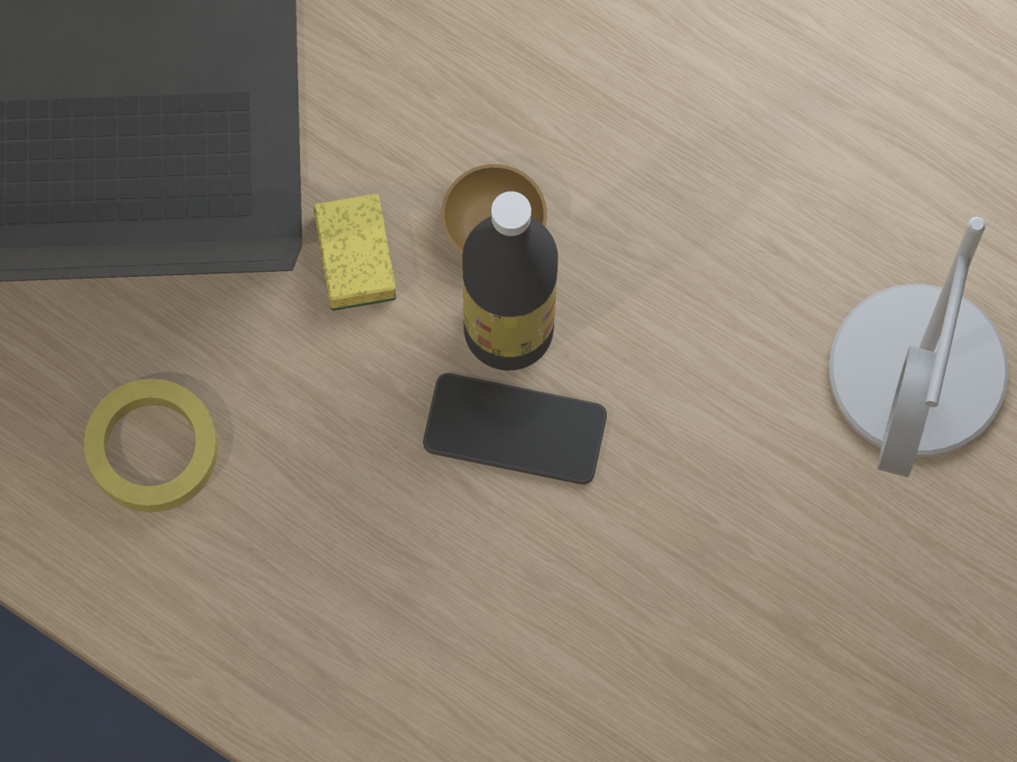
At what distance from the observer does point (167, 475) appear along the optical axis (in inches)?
117.40

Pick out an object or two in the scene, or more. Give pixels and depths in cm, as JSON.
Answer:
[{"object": "sponge", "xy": [354, 251], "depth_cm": 300.4}, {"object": "bottle", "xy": [509, 286], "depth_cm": 281.5}]

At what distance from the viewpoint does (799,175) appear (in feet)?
10.039

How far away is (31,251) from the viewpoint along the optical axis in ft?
9.791

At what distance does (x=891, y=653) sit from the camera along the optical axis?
2943mm

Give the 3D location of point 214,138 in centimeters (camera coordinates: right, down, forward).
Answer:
(-24.9, -20.6, 305.2)

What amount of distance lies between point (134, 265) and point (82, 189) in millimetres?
235

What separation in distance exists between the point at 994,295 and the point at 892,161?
146 mm

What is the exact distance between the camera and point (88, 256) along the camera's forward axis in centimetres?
291.1

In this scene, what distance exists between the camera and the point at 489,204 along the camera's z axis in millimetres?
3047

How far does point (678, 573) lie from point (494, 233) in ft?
1.216

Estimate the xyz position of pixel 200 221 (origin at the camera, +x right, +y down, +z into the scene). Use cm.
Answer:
(-26.0, -13.5, 303.2)

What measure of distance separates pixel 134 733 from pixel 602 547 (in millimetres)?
887

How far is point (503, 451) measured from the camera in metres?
2.981

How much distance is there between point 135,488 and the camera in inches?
116.29
